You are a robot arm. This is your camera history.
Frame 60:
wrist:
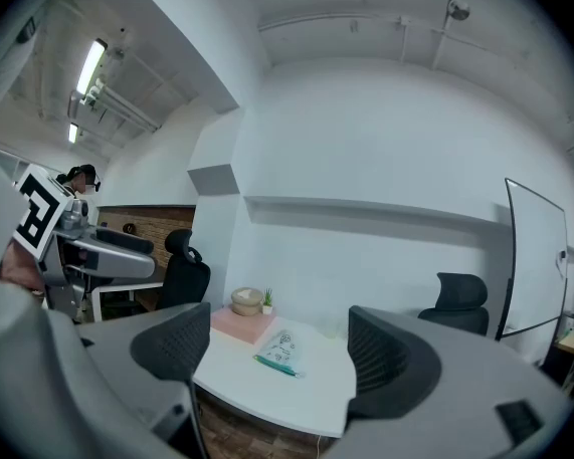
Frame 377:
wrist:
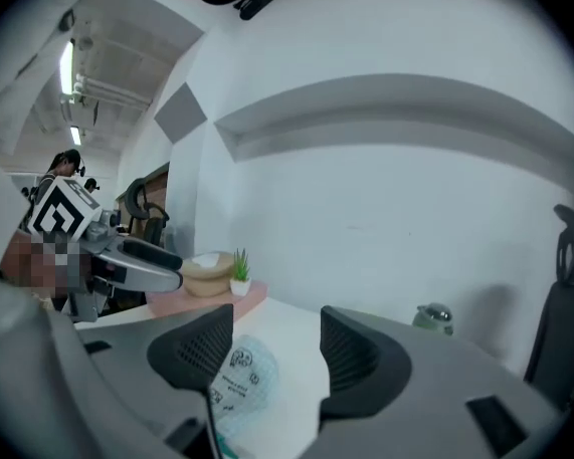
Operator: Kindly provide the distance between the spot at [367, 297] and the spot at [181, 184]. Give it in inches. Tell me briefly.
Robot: 36.3 inches or so.
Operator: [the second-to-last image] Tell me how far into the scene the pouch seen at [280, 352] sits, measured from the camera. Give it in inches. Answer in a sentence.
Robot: I'd say 18.6 inches.
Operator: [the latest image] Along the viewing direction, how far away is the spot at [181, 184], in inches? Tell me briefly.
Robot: 25.0 inches from the camera.
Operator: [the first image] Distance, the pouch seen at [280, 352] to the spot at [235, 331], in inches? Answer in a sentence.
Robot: I'd say 8.1 inches.
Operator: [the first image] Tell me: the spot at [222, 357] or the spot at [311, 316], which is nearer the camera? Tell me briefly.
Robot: Going with the spot at [222, 357].
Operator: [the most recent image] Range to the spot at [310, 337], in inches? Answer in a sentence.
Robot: It's 13.5 inches away.
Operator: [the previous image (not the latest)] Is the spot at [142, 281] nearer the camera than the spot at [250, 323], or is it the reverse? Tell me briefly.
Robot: The spot at [250, 323], I think.
